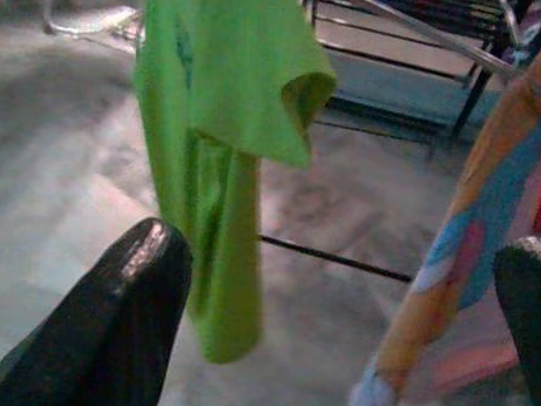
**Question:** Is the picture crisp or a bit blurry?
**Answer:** A bit blurry and grainy

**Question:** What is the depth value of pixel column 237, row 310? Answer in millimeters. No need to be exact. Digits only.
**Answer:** 583

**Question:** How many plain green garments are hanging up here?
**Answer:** There is one plain green garment hanging.

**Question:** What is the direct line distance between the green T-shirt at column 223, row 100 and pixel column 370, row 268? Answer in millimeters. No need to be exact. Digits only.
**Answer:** 754

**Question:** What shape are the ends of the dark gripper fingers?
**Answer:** Rounded

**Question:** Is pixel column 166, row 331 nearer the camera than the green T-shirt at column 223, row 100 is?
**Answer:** yes

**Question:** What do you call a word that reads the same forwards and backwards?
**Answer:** It is called a palindrome.

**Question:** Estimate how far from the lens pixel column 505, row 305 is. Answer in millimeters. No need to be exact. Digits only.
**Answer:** 94

